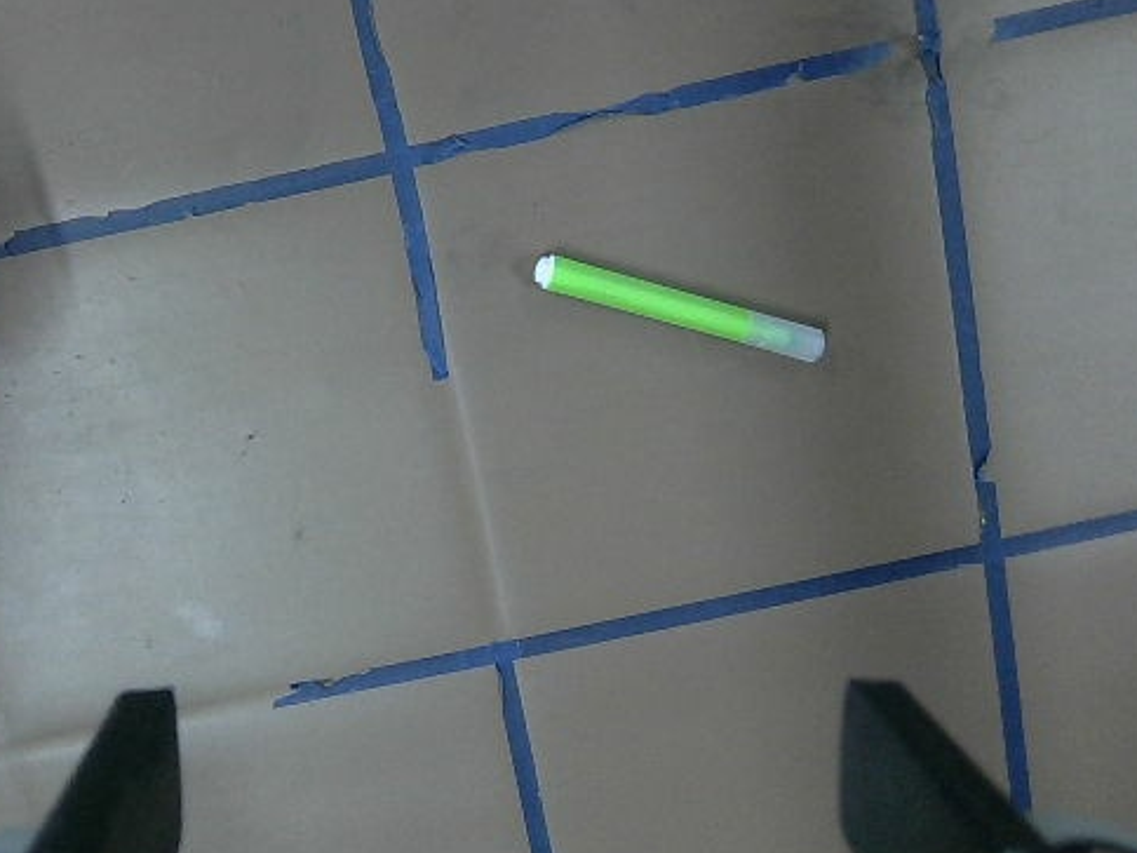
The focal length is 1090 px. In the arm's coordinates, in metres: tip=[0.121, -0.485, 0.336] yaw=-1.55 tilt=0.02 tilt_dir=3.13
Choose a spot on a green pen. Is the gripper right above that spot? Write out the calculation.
Green pen: pixel (567, 278)
Spot straight below the gripper: (452, 358)
Error right in the image ~ 0.051 m
Error up in the image ~ 0.037 m
Image right, in the arm's axes = (cos(yaw), sin(yaw)) = (cos(-1.55), sin(-1.55)) = (0.021, -1.000)
Image up, in the arm's axes = (-sin(yaw), cos(yaw)) = (1.000, 0.021)
Move = error right * image right + error up * image up = 0.051 * (0.021, -1.000) + 0.037 * (1.000, 0.021) = (0.038, -0.050) m
New position = tip + move = (0.121, -0.485) + (0.038, -0.050) = (0.159, -0.535) m
Length of the move = sqrt(0.038**2 + (-0.050)**2) = 0.063 m
Lined up (within 0.02 m)? 0.063 >= 0.02, so no
